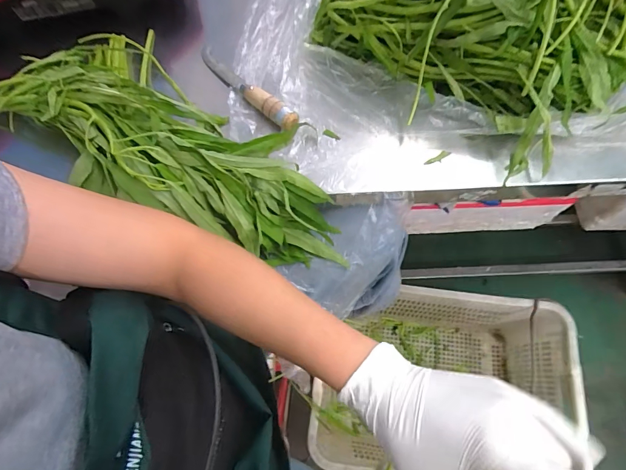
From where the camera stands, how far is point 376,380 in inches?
9.65

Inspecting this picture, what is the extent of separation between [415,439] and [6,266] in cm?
27.1

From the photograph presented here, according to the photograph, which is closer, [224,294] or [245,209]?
[224,294]

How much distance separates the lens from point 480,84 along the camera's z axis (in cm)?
46.6

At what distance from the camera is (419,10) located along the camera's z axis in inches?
16.49

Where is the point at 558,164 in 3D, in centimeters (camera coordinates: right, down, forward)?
(28.9, -8.3, 44.2)

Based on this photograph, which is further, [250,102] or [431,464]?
[250,102]

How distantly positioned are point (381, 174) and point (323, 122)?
0.330 feet

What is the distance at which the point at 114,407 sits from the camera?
261mm

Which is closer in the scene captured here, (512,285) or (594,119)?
(594,119)

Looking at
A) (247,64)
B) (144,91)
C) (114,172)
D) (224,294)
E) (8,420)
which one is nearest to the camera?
(8,420)

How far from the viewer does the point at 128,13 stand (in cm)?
54.7

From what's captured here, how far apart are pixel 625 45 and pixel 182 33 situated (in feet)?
1.890

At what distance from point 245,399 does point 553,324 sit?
82.5cm

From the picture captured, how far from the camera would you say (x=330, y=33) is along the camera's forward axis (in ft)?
1.621

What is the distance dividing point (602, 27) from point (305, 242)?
1.275 ft

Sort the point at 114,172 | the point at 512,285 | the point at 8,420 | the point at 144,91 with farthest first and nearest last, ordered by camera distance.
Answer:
the point at 512,285, the point at 144,91, the point at 114,172, the point at 8,420

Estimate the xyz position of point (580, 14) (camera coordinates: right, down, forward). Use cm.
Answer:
(26.5, -21.8, 37.1)

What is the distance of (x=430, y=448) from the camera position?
0.691 feet

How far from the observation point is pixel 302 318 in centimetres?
28.6

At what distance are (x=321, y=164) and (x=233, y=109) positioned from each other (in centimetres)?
13.9

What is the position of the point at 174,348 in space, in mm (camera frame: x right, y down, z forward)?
(-151, 124, 408)

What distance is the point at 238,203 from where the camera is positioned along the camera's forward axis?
42.2 centimetres
